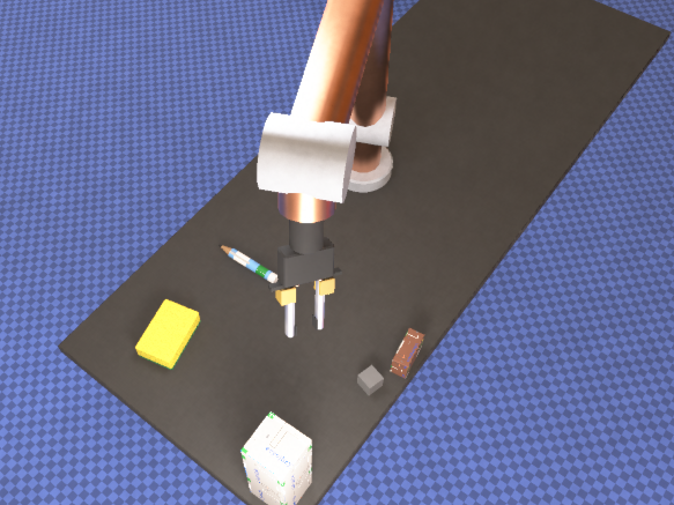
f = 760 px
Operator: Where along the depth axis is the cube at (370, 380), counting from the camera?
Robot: 1.31 m
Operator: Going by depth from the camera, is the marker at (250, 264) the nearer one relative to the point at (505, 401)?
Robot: yes
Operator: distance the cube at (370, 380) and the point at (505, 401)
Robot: 1.04 m
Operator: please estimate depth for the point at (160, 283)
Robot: 1.44 m
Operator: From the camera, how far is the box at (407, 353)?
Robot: 1.33 m
